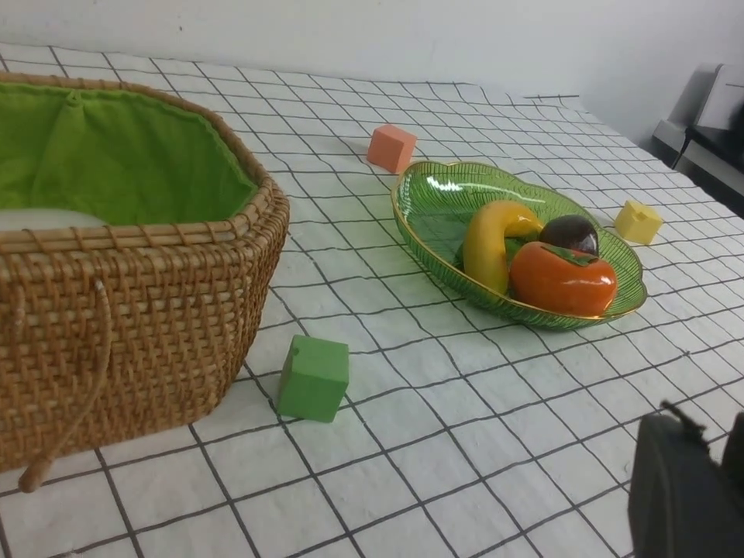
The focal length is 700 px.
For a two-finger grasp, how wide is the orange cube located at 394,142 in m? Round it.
0.05 meters
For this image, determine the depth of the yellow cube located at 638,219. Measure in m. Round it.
0.84 meters
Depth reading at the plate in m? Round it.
0.71 meters
